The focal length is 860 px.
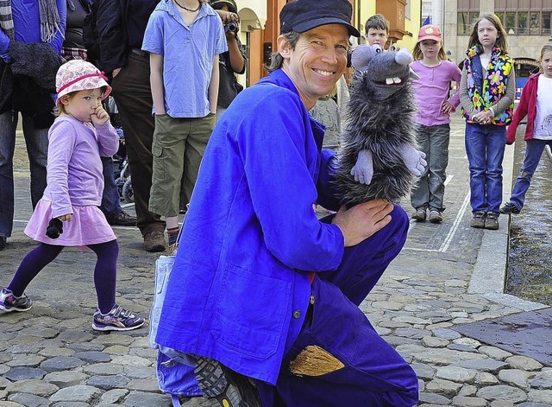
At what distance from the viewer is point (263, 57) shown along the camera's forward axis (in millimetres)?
19219

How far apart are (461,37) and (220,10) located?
239ft

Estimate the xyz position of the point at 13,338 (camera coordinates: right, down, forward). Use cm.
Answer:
(-129, 66, 421)

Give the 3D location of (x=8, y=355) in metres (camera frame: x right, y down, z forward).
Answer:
(-1.24, 0.70, 3.96)

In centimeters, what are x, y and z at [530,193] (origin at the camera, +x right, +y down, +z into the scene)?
(341, -14, 1155)

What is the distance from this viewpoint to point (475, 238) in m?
7.45

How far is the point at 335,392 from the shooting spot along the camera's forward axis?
10.1 ft

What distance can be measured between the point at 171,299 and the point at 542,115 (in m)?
7.37

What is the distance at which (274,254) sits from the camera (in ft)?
9.37

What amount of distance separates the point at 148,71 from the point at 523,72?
74.7 meters

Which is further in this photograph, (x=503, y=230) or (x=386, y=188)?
(x=503, y=230)

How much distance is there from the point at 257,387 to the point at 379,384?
1.46 ft

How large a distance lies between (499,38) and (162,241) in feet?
12.9

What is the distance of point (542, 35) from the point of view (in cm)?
7662

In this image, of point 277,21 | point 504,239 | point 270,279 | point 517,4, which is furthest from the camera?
point 517,4

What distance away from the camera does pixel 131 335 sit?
4.32 metres

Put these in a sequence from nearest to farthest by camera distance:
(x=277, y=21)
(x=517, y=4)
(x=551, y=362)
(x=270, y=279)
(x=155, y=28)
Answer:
(x=270, y=279), (x=551, y=362), (x=155, y=28), (x=277, y=21), (x=517, y=4)

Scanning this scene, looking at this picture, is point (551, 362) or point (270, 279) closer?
point (270, 279)

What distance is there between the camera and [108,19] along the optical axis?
6453 millimetres

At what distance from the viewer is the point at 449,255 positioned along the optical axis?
669cm

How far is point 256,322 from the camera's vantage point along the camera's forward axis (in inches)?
111

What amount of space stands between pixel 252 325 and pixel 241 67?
15.2ft

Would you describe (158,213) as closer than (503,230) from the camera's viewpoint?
Yes
